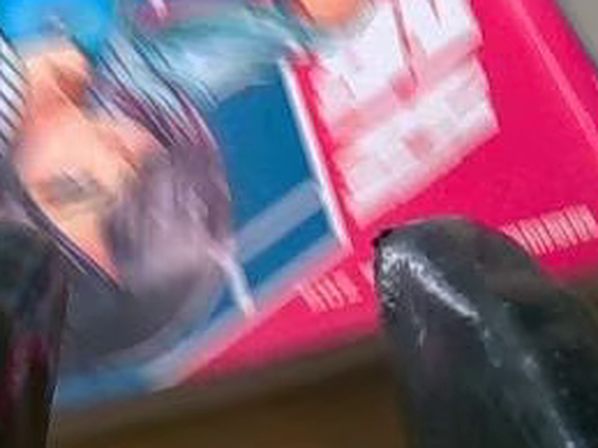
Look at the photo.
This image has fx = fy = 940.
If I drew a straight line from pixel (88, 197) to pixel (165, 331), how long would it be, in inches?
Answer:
1.1 in
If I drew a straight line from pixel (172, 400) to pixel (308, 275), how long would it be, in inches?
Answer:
1.2 in
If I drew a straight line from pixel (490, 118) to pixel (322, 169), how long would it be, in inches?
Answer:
1.2 in
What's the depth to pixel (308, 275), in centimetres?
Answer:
14.9 cm
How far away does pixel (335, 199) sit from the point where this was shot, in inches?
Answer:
6.2 in
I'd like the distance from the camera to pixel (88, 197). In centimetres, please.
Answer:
15.6 cm
